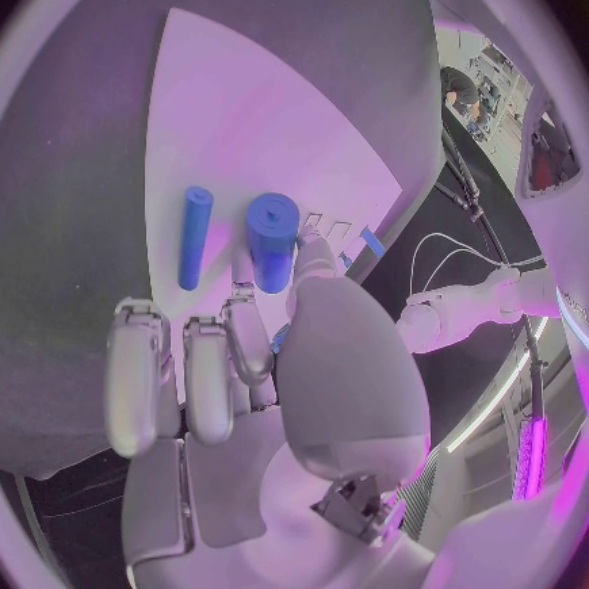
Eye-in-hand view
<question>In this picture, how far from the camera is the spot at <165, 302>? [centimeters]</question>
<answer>Its depth is about 11.2 cm.</answer>
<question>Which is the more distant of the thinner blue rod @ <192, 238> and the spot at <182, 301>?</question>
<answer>That's the spot at <182, 301>.</answer>
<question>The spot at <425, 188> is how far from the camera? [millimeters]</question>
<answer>I'd estimate 478 mm.</answer>
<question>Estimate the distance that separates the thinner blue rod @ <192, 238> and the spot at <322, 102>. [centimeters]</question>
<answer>Roughly 10.2 cm.</answer>
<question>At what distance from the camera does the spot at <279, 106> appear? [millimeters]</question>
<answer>78 mm from the camera.</answer>
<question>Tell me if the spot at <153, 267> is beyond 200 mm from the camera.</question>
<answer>no</answer>
